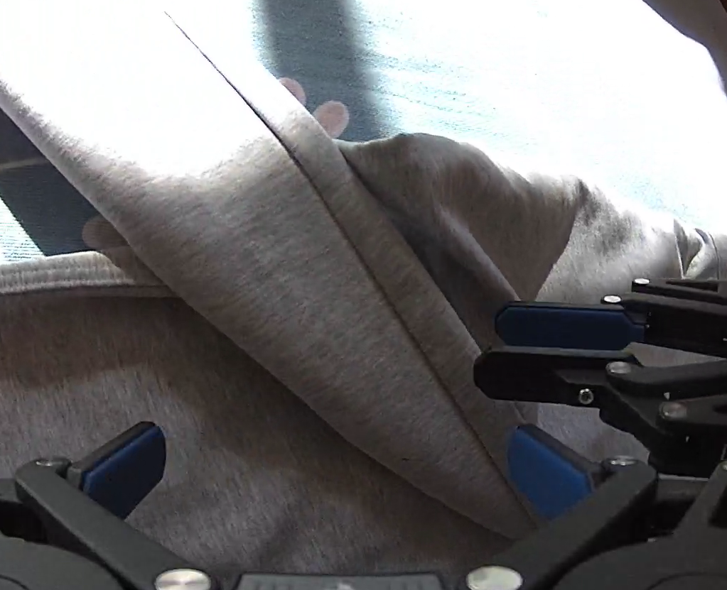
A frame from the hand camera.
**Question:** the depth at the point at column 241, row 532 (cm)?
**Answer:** Its depth is about 17.1 cm.

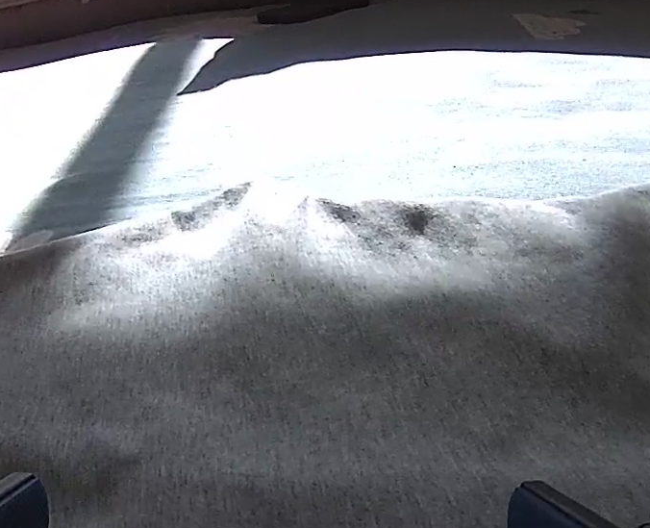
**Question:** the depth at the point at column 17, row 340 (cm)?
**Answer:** Its depth is about 24.8 cm.

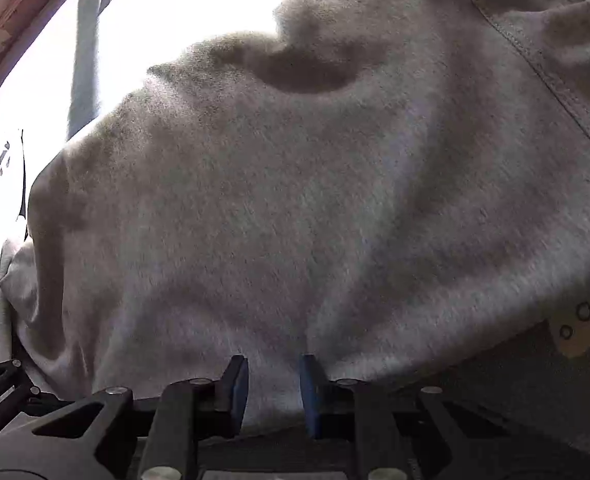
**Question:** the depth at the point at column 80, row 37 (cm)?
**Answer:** Its depth is about 41.9 cm.

